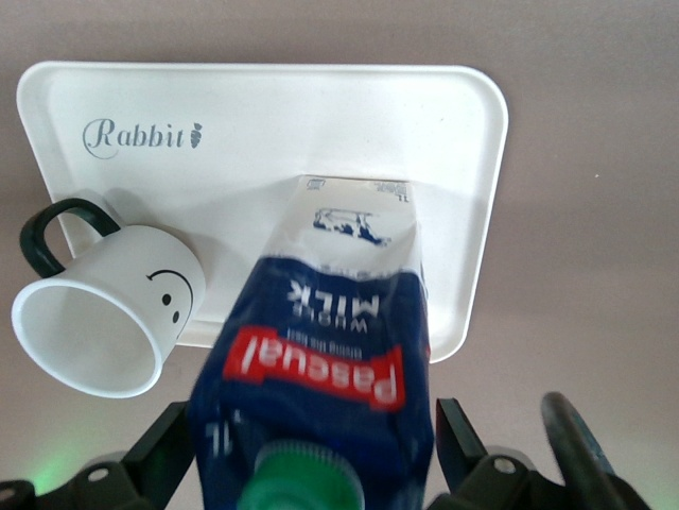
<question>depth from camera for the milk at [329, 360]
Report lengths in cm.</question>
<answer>13 cm or so.</answer>
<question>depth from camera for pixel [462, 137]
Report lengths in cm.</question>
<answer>25 cm or so.</answer>
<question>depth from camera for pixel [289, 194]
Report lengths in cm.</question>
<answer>28 cm or so.</answer>
